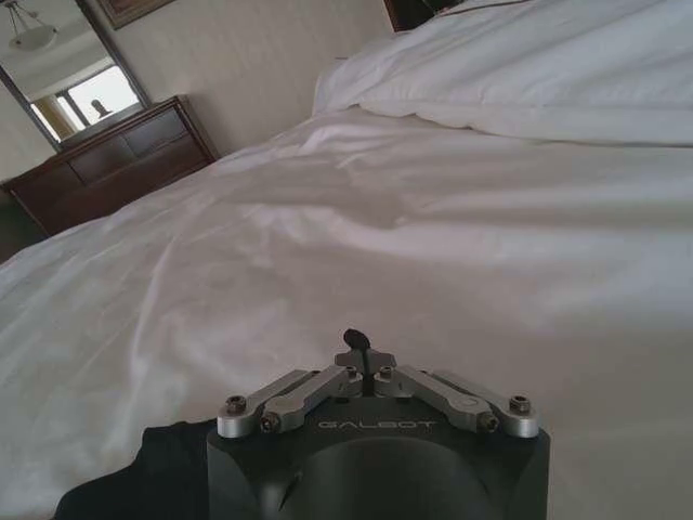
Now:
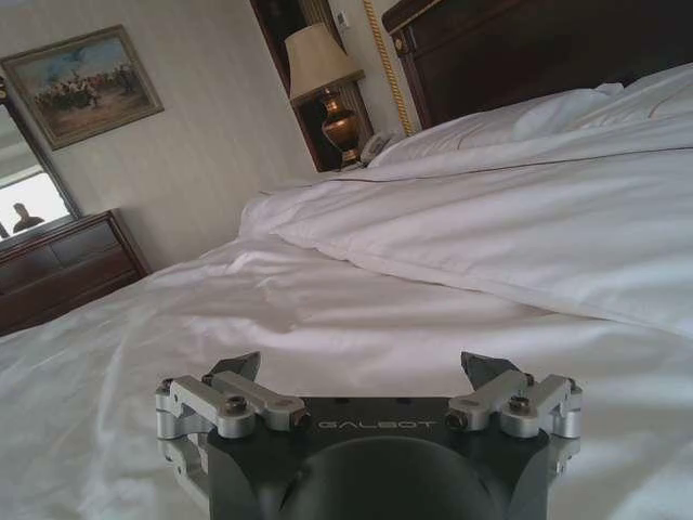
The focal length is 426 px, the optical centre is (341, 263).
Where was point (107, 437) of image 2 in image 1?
[140, 366]
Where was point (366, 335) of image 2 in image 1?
[549, 238]
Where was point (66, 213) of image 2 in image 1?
[135, 101]
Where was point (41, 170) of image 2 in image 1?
[107, 53]
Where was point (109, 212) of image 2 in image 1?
[176, 98]
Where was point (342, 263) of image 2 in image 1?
[462, 131]
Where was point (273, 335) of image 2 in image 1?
[368, 231]
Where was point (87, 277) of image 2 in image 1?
[161, 168]
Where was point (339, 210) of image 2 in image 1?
[463, 47]
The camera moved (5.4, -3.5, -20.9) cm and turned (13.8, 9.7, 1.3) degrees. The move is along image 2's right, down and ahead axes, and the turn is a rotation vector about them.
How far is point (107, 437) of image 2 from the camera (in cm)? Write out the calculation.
In image 1: (140, 366)
Lens distortion: small
With the camera's turn undone = (140, 366) rotated by (-13.8, -9.7, -1.3) degrees = (20, 510)
Disparity in x = 20 - 107 = -87 px
Pixels from centre = 20 - 341 = -321 px
Depth = (focal length * move right - pixels from centre * move ahead) / disparity = (426 * 5.4 - (-321) * (-20.9)) / (-87) = (2300.4 - 6708.9) / (-87) = -4408.5 / (-87) = 50.7 cm
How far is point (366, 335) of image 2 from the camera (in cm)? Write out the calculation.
In image 1: (549, 238)
Lens distortion: small
With the camera's turn undone = (549, 238) rotated by (-13.8, -9.7, -1.3) degrees = (468, 336)
Disparity in x = 468 - 366 = 102 px
Pixels from centre = 468 - 341 = 127 px
Depth = (focal length * move right - pixels from centre * move ahead) / disparity = (426 * 5.4 - 127 * (-20.9)) / 102 = (2300.4 - (-2654.3)) / 102 = 4954.7 / 102 = 48.6 cm
